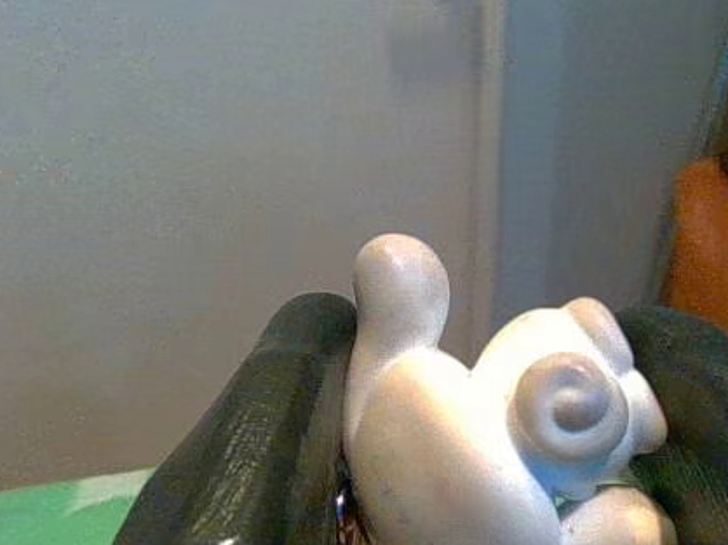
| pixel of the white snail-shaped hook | (x=488, y=451) |
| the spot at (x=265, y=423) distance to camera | 0.067 m |
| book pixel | no book in view |
